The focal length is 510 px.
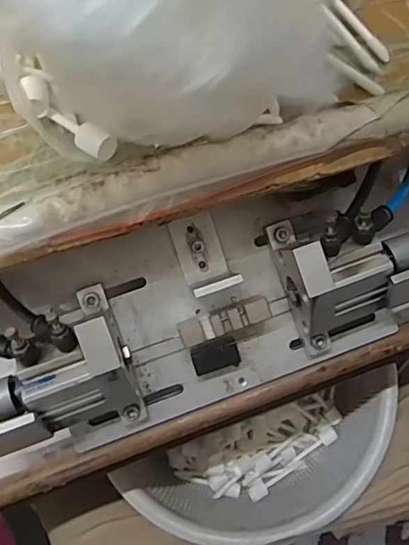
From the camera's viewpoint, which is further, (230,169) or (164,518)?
(164,518)

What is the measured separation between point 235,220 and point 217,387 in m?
0.137

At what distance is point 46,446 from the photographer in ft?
1.410

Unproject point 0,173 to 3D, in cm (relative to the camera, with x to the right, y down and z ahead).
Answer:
(-13.5, -6.6, 34.1)

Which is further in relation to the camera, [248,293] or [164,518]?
[164,518]

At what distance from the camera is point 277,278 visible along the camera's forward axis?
1.392ft

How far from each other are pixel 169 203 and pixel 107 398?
0.482ft

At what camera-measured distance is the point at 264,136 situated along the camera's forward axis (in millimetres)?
328

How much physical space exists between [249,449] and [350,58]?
1.613 feet

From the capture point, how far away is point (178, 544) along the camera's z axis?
54.4cm

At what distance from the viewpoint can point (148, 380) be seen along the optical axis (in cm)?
41.4

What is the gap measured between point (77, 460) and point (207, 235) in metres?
0.205

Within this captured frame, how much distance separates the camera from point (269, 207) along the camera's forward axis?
0.423 metres

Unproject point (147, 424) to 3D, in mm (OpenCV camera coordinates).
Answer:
(-45, 121, 415)

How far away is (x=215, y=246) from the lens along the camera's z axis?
0.411 meters

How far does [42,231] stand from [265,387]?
22.0cm

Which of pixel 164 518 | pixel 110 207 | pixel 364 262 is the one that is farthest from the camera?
pixel 164 518

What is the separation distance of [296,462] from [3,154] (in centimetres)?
53.1

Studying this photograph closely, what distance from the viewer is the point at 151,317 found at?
0.414 metres

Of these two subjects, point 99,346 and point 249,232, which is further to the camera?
point 249,232

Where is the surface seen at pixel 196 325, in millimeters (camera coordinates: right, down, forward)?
(-6, 40, 387)

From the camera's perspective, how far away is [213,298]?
16.63 inches

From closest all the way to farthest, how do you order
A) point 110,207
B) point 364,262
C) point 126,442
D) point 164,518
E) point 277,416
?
1. point 110,207
2. point 364,262
3. point 126,442
4. point 164,518
5. point 277,416
